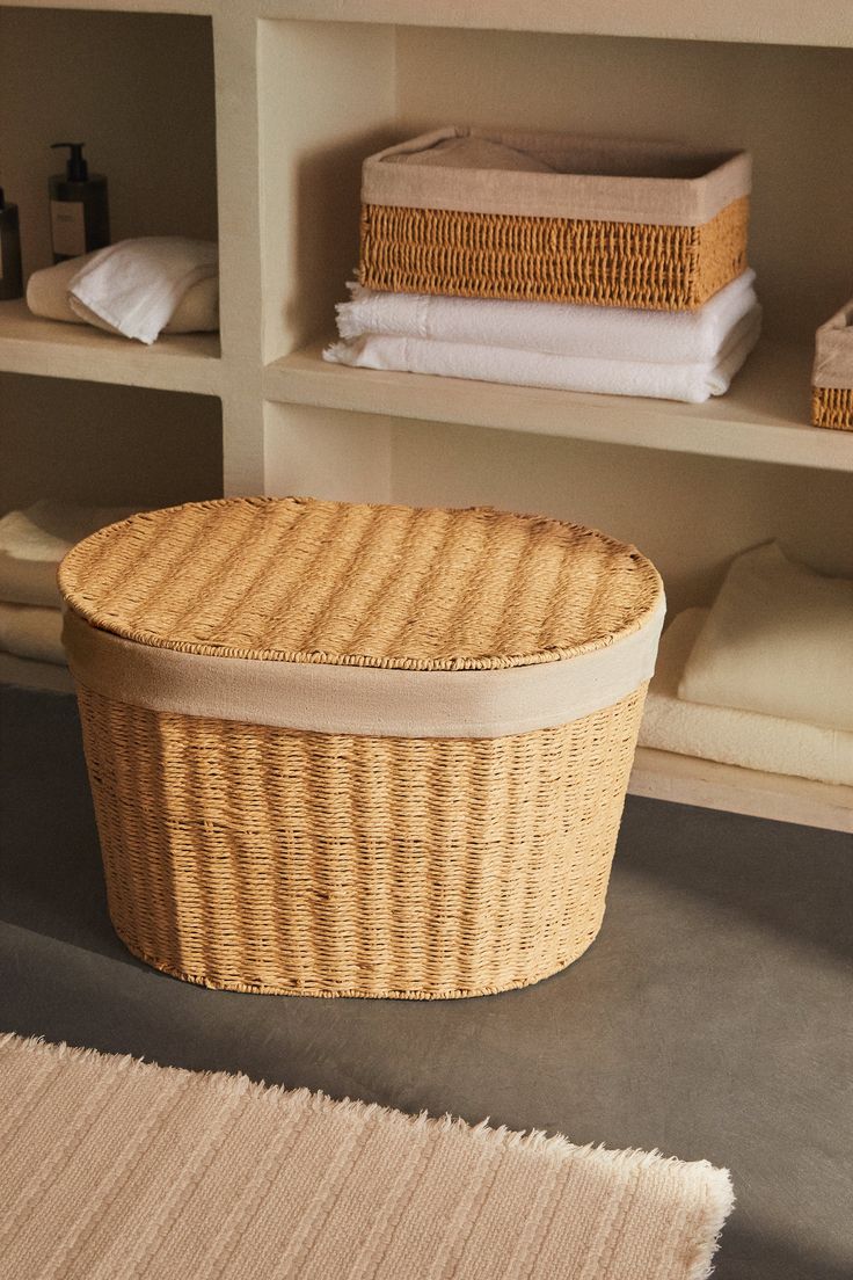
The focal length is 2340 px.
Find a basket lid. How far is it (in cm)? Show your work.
Location: (361, 586)
Opposite edges: (59, 575), (657, 595)
Apparent size = sqrt((657 - 59)^2 + (595 - 575)^2) = 598 px
Actual size: about 56.2 cm
Depth = focal length * actual size / apparent size = 2340 * 56.2 / 598 = 219.9 cm
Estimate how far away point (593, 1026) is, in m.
2.181
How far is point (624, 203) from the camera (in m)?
2.279
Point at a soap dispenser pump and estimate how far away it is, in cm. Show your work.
Location: (78, 208)
Opposite edges: (75, 143), (78, 256)
Apparent size = sqrt((78 - 75)^2 + (256 - 143)^2) = 113 px
Actual size: about 13.2 cm
Depth = focal length * actual size / apparent size = 2340 * 13.2 / 113 = 273.3 cm
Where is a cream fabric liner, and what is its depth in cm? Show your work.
Location: (359, 689)
Opposite edges: (73, 674), (646, 678)
Apparent size = sqrt((646 - 73)^2 + (678 - 674)^2) = 573 px
Actual size: about 50.5 cm
Depth = focal length * actual size / apparent size = 2340 * 50.5 / 573 = 206.2 cm
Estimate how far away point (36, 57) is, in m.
2.746
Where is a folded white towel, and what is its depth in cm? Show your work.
Location: (554, 365)
Opposite edges: (323, 357), (738, 369)
Apparent size = sqrt((738 - 323)^2 + (369 - 357)^2) = 415 px
Actual size: about 42.0 cm
Depth = focal length * actual size / apparent size = 2340 * 42.0 / 415 = 236.8 cm
